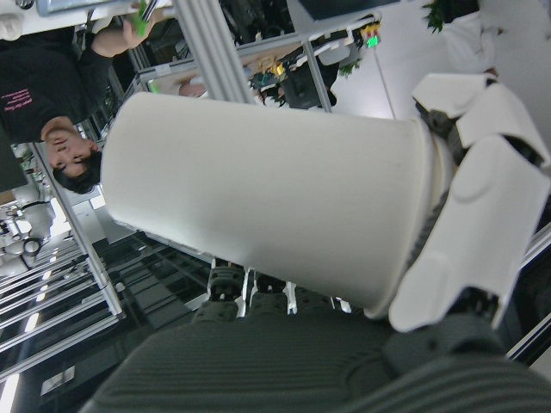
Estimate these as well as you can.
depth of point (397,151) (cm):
10.3
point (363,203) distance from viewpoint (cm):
10.4
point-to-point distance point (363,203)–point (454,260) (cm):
3.1
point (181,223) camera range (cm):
13.6
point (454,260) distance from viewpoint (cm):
7.7
